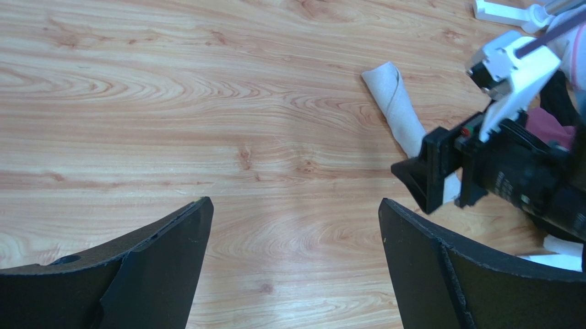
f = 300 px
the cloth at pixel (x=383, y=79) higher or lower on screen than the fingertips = higher
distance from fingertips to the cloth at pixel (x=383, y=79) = 39 cm
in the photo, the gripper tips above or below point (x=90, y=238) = above
